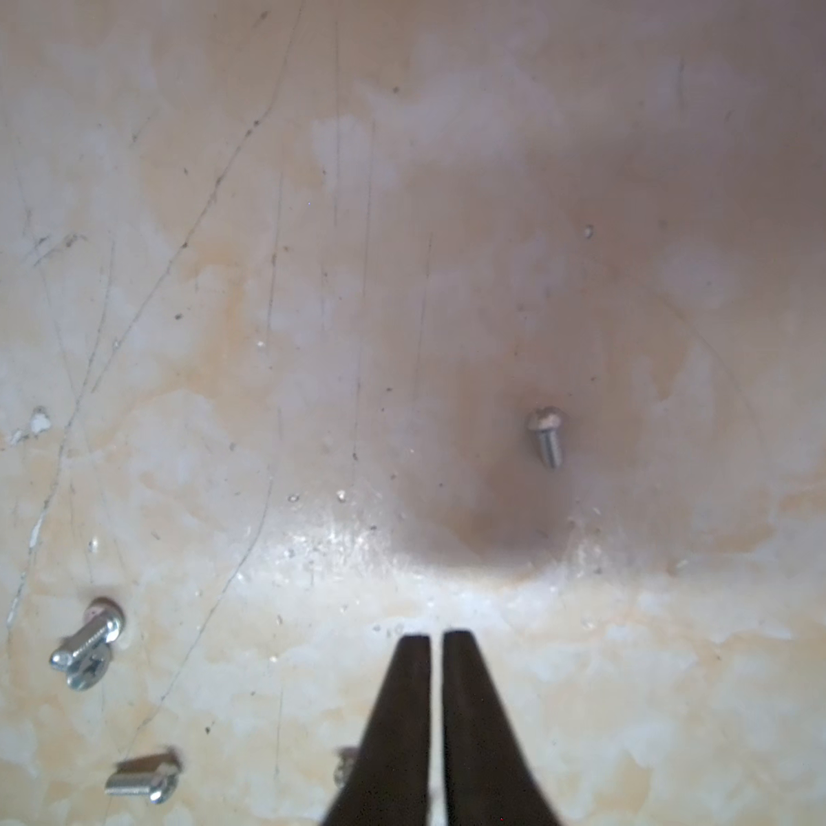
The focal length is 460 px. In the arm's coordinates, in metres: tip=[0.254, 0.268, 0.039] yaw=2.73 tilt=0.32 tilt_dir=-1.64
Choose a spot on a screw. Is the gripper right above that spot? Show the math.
Screw: pixel (543, 422)
Going straight down, the gripper lands at: (444, 585)
Error right in the picture ≈ 0.025 m
Error up in the picture ≈ 0.043 m
Picture right, in the arm's axes = (cos(yaw), sin(yaw)) = (cos(2.73), sin(2.73)) = (-0.916, 0.400)
Picture up, in the arm's axes = (-sin(yaw), cos(yaw)) = (-0.400, -0.916)
Move = error right × picture right + error up × picture up = 0.025 × (-0.916, 0.400) + 0.043 × (-0.400, -0.916) = (-0.040, -0.029) m
Target = tip + move = (0.254, 0.268) + (-0.040, -0.029) = (0.214, 0.239) m
Distance to move = √((-0.040)² + (-0.029)²) = 0.049 m
Lined up (within 0.02 m)? 0.049 ≥ 0.02, so no
